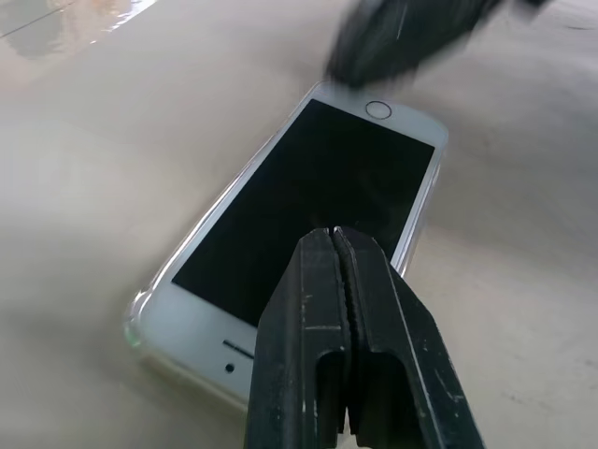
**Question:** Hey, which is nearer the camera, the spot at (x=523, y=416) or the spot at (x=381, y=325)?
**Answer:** The spot at (x=381, y=325).

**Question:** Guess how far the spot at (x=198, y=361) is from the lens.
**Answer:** 9.0 centimeters.

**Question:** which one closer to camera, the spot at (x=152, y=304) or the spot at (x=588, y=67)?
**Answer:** The spot at (x=152, y=304).

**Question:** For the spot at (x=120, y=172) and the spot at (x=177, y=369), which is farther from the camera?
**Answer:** The spot at (x=120, y=172).

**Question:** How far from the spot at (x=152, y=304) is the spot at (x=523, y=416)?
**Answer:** 10.3 centimeters.

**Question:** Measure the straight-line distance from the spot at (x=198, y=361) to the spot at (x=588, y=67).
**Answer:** 25.7 centimeters.

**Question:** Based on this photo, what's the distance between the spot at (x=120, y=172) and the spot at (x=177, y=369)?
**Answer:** 7.4 centimeters.

